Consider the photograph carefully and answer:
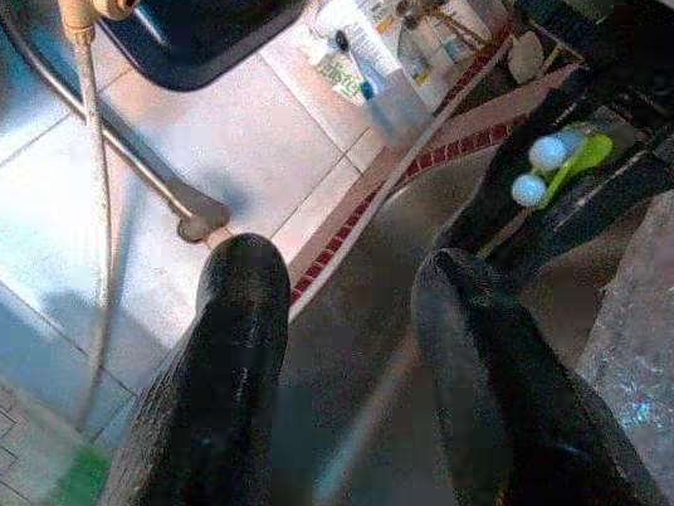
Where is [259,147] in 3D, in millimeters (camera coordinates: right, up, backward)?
(-91, 124, -591)

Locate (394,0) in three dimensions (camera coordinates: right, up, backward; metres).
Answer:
(0.082, 0.363, -0.725)

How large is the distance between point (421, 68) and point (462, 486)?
2.093 ft

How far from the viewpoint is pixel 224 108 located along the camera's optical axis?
0.572 metres

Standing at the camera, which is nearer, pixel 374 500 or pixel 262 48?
pixel 374 500

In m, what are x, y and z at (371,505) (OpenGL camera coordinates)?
(0.030, -0.219, -0.445)

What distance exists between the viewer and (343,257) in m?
0.521

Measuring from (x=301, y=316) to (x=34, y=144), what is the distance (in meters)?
0.298

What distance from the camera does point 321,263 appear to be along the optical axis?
1.722ft

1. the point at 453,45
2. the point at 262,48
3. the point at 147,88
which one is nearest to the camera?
the point at 147,88

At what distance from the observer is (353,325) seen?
521mm

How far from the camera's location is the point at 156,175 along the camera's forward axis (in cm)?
49.1

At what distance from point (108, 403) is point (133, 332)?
6.8cm

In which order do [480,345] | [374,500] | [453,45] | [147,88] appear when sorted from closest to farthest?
1. [480,345]
2. [374,500]
3. [147,88]
4. [453,45]

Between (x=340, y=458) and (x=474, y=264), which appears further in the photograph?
(x=340, y=458)

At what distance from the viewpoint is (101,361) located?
468 mm

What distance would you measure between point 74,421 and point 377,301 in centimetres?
31.1

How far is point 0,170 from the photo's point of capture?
44.2cm

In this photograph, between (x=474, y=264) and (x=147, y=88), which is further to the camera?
(x=147, y=88)

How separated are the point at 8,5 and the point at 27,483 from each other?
38.6cm

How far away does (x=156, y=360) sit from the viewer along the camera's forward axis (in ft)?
1.627

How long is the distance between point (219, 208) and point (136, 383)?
187 mm

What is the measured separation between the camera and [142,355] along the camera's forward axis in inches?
19.28
